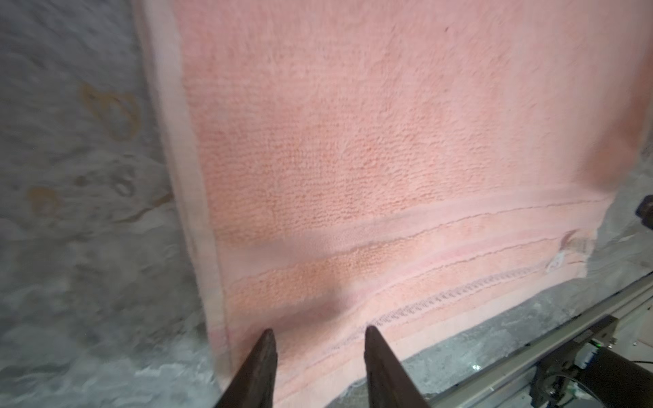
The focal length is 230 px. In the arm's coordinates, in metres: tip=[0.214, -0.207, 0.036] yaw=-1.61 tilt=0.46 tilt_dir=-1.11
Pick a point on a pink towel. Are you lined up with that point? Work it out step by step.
Pink towel: pixel (402, 148)
Spot straight below the gripper: (300, 309)
Offset right in the picture ~ 0.041 m
Offset up in the picture ~ 0.072 m
Picture right, in the arm's axes = (cos(yaw), sin(yaw)) = (cos(-1.61), sin(-1.61)) = (-0.039, -0.999)
Picture up, in the arm's axes = (-sin(yaw), cos(yaw)) = (0.999, -0.039)
Move = offset right * picture right + offset up * picture up = 0.041 * (-0.039, -0.999) + 0.072 * (0.999, -0.039) = (0.070, -0.044) m
Target = tip + move = (0.214, -0.207) + (0.070, -0.044) = (0.284, -0.251) m
Length of the move = sqrt(0.070**2 + (-0.044)**2) = 0.083 m
Lined up (within 0.02 m)? 0.083 >= 0.02, so no
